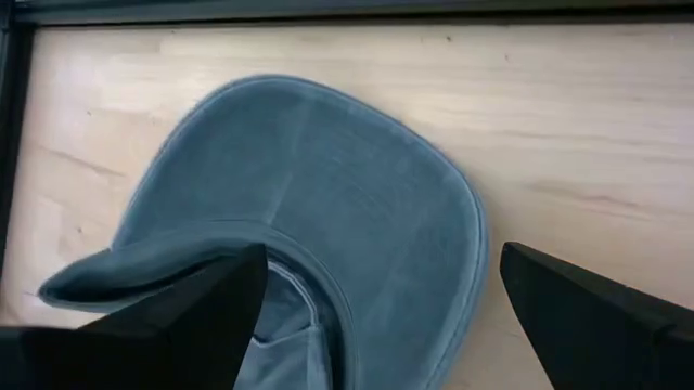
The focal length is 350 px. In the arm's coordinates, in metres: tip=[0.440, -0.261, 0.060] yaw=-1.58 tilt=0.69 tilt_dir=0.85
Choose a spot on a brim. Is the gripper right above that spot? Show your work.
Brim: pixel (152, 270)
Going straight down, the gripper lands at: (422, 249)
Error right in the image: about -0.132 m
Error up in the image: about -0.014 m
Image right, in the arm's axes = (cos(yaw), sin(yaw)) = (cos(-1.58), sin(-1.58)) = (-0.009, -1.000)
Image up, in the arm's axes = (-sin(yaw), cos(yaw)) = (1.000, -0.009)
Move = error right * image right + error up * image up = -0.132 * (-0.009, -1.000) + (-0.014) * (1.000, -0.009) = (-0.013, 0.132) m
Target = tip + move = (0.440, -0.261) + (-0.013, 0.132) = (0.427, -0.129) m
Length of the move = sqrt((-0.013)^2 + 0.132^2) = 0.133 m
Lined up (within 0.02 m)? 0.133 >= 0.02, so no
